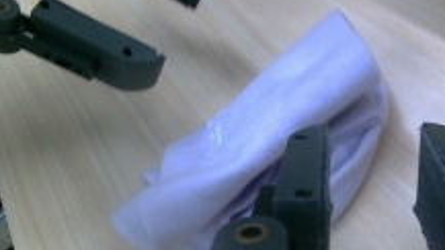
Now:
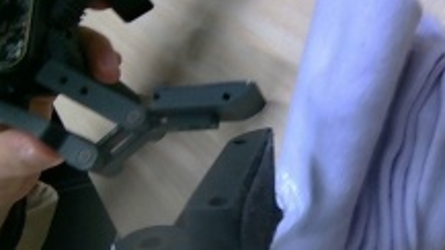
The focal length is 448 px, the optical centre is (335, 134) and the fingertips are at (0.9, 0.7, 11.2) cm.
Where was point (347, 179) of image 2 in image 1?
[260, 158]
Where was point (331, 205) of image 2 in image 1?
[239, 168]
